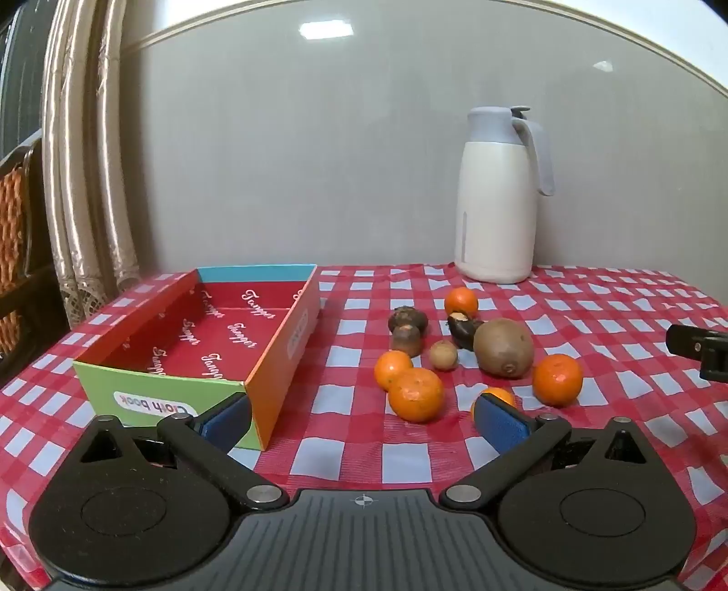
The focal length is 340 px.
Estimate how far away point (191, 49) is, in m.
0.465
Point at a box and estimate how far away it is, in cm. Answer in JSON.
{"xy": [223, 331], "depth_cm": 36.8}
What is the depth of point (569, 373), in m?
0.221
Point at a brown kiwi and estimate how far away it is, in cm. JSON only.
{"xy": [501, 341], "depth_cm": 26.4}
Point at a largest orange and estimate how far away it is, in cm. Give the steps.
Pixel: (415, 394)
Opposite edges: (388, 395), (443, 395)
Apparent size = 443 − 388 = 55 px
Physical size ≈ 3.8 cm
Distance from the camera = focal length × physical size / apparent size = 340 × 3.8 / 55 = 23.5 cm
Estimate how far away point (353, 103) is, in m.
0.512
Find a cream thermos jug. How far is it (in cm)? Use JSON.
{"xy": [501, 179], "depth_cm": 42.2}
